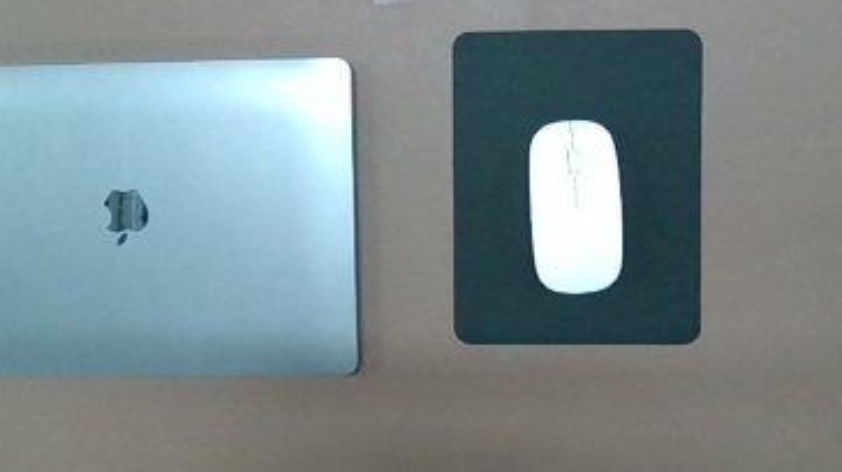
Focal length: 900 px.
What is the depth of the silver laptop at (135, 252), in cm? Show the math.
Physical size ≈ 20.7 cm
Opposite edges: (131, 65), (138, 373)
Size in pixels = √((138 − 131)² + (373 − 65)²) = 308 px
Distance from the camera = focal length × physical size ÷ size in pixels = 900 × 20.7 ÷ 308 = 60.5 cm
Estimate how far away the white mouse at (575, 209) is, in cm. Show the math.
Physical size ≈ 11.2 cm
Opposite edges: (571, 120), (579, 291)
Size in pixels = √((579 − 571)² + (291 − 120)²) = 171 px
Distance from the camera = focal length × physical size ÷ size in pixels = 900 × 11.2 ÷ 171 = 58.9 cm
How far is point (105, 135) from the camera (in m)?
0.60
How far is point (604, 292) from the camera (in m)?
0.59
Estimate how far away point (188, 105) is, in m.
0.59
